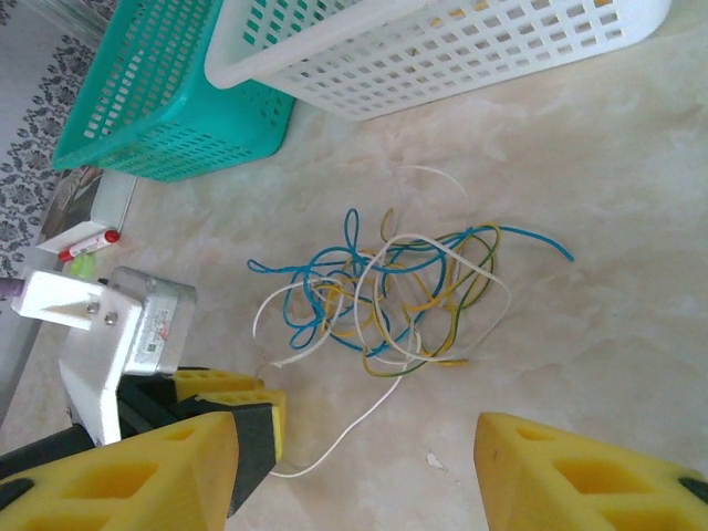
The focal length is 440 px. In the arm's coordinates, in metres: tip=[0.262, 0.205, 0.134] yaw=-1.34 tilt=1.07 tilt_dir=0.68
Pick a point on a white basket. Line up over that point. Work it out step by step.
White basket: at (362, 60)
Where the gripper would land: (535, 457)
Gap right in the picture ≈ -0.030 m
Gap up in the picture ≈ 0.190 m
Picture right, in the arm's axes = (cos(yaw), sin(yaw)) = (cos(-1.34), sin(-1.34)) = (0.229, -0.973)
Picture up, in the arm's axes = (-sin(yaw), cos(yaw)) = (0.973, 0.229)
Move = gap right × picture right + gap up × picture up = -0.030 × (0.229, -0.973) + 0.190 × (0.973, 0.229) = (0.178, 0.073) m
Goal = tip + move = (0.262, 0.205) + (0.178, 0.073) = (0.440, 0.278) m
Distance to move = √(0.178² + 0.073²) = 0.192 m
Lined up before the move (within 0.02 m)? 0.192 ≥ 0.02, so no
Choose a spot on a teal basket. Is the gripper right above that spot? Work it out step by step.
Teal basket: at (148, 116)
Where the gripper would land: (535, 457)
Gap right in the picture ≈ -0.184 m
Gap up in the picture ≈ 0.217 m
Picture right, in the arm's axes = (cos(yaw), sin(yaw)) = (cos(-1.34), sin(-1.34)) = (0.229, -0.973)
Picture up, in the arm's axes = (-sin(yaw), cos(yaw)) = (0.973, 0.229)
Move = gap right × picture right + gap up × picture up = -0.184 × (0.229, -0.973) + 0.217 × (0.973, 0.229) = (0.169, 0.229) m
Goal = tip + move = (0.262, 0.205) + (0.169, 0.229) = (0.431, 0.434) m
Distance to move = √(0.169² + 0.229²) = 0.285 m
Lined up (within 0.02 m)? 0.285 ≥ 0.02, so no
